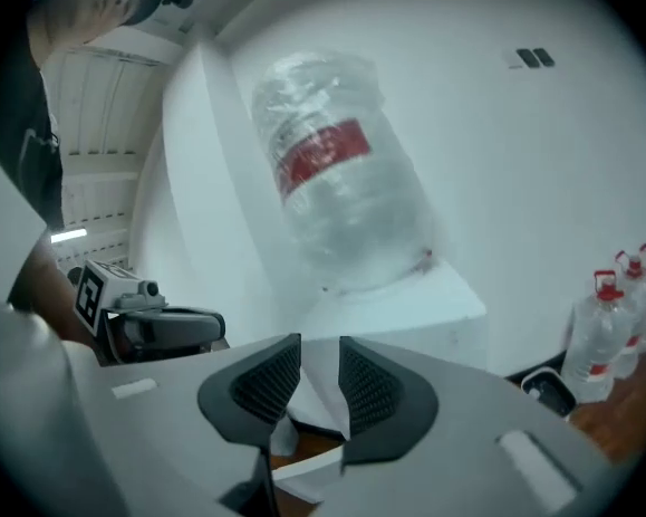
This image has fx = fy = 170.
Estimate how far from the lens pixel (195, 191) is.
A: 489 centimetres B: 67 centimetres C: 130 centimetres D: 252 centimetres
B
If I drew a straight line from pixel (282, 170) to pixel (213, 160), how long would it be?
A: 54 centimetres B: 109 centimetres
A
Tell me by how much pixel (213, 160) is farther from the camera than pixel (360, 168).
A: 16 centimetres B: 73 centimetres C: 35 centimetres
C
